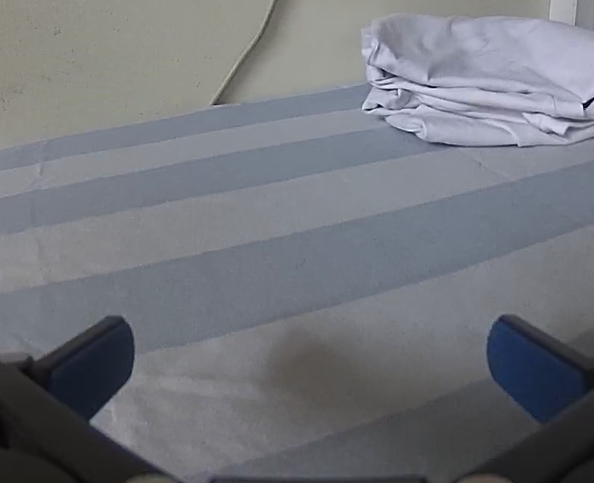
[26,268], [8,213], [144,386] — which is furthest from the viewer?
[8,213]

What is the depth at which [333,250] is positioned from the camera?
0.868 ft

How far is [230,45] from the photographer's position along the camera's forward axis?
46.7 cm

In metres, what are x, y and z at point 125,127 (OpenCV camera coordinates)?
(-0.140, -0.091, 0.443)

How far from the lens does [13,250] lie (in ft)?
0.90

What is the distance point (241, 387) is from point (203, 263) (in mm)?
81

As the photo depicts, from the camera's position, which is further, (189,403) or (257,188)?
(257,188)

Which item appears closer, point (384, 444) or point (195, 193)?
point (384, 444)

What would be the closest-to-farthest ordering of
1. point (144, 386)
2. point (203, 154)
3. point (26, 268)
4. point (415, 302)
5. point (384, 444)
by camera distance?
point (384, 444)
point (144, 386)
point (415, 302)
point (26, 268)
point (203, 154)

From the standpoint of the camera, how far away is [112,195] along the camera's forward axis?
12.79 inches

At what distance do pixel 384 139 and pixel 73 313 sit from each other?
9.54 inches

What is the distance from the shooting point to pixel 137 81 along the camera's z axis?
1.485ft

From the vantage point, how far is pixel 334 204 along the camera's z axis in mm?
303

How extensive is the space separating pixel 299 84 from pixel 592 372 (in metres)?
0.45

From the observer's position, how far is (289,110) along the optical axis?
45.0cm

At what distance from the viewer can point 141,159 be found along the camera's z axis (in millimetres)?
376

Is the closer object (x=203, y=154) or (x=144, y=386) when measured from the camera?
(x=144, y=386)

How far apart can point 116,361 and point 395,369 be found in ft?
0.34

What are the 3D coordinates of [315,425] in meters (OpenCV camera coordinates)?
(0.006, 0.059, 0.177)

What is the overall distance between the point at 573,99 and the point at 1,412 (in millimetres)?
395

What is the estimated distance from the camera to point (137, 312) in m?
0.23

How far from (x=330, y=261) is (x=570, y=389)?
0.16 m

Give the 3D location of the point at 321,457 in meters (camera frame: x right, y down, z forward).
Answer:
(0.007, 0.066, 0.165)
